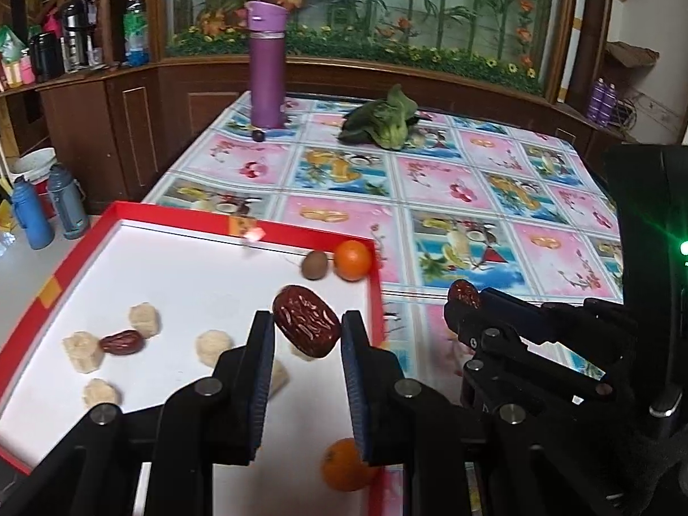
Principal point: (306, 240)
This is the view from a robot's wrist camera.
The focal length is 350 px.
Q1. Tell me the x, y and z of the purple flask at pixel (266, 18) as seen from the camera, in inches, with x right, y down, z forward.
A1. (-2.4, -13.4, 18.5)

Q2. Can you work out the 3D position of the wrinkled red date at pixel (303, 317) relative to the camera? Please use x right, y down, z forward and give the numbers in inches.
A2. (0.0, 1.1, 4.6)

